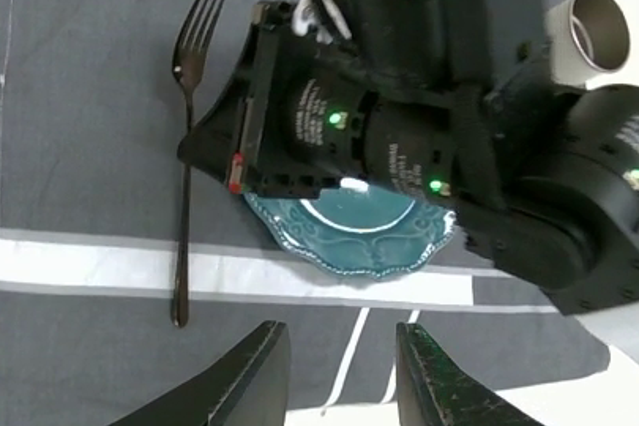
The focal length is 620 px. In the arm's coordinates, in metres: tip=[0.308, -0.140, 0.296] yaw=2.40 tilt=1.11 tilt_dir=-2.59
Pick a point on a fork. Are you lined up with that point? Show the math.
Fork: pixel (205, 11)
Where the gripper would land if lowered vertically: (138, 351)
Gap right in the image ≈ 0.031 m
Gap up in the image ≈ 0.234 m
Image right, in the arm's axes = (cos(yaw), sin(yaw)) = (cos(2.40), sin(2.40)) = (-0.737, 0.675)
Image up, in the arm's axes = (-sin(yaw), cos(yaw)) = (-0.675, -0.737)
Move = gap right × image right + gap up × image up = 0.031 × (-0.737, 0.675) + 0.234 × (-0.675, -0.737) = (-0.181, -0.152) m
Goal = tip + move = (0.308, -0.140) + (-0.181, -0.152) = (0.127, -0.292) m
Length of the move = √((-0.181)² + (-0.152)²) = 0.236 m
Lined up (within 0.02 m)? 0.236 ≥ 0.02, so no
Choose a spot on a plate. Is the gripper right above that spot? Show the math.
Plate: pixel (363, 229)
Where the gripper would land if lowered vertically: (138, 351)
Gap right in the image ≈ 0.158 m
Gap up in the image ≈ 0.092 m
Image right, in the arm's axes = (cos(yaw), sin(yaw)) = (cos(2.40), sin(2.40)) = (-0.737, 0.675)
Image up, in the arm's axes = (-sin(yaw), cos(yaw)) = (-0.675, -0.737)
Move = gap right × image right + gap up × image up = 0.158 × (-0.737, 0.675) + 0.092 × (-0.675, -0.737) = (-0.179, 0.039) m
Goal = tip + move = (0.308, -0.140) + (-0.179, 0.039) = (0.129, -0.101) m
Length of the move = √((-0.179)² + 0.039²) = 0.183 m
Lined up (within 0.02 m)? 0.183 ≥ 0.02, so no
